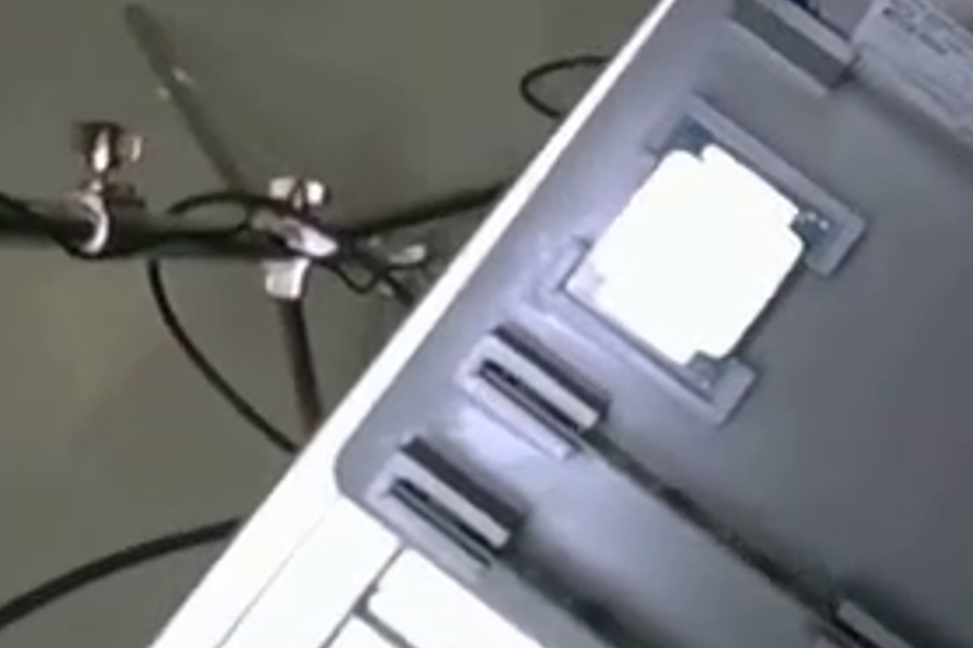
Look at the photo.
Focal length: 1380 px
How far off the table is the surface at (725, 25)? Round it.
It's 0 inches up.
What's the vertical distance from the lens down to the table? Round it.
It's 14 inches up.
